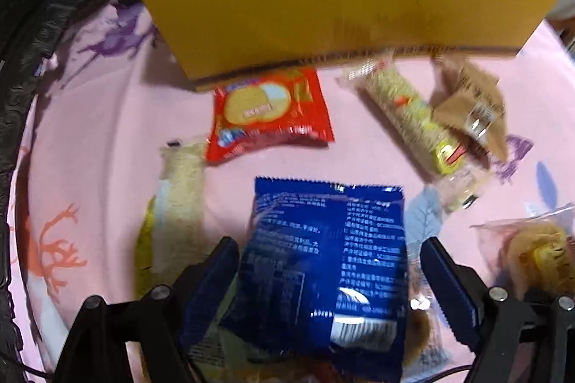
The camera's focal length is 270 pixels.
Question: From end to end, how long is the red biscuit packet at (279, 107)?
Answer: About 7.9 cm.

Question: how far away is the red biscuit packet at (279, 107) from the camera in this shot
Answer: About 16.8 cm.

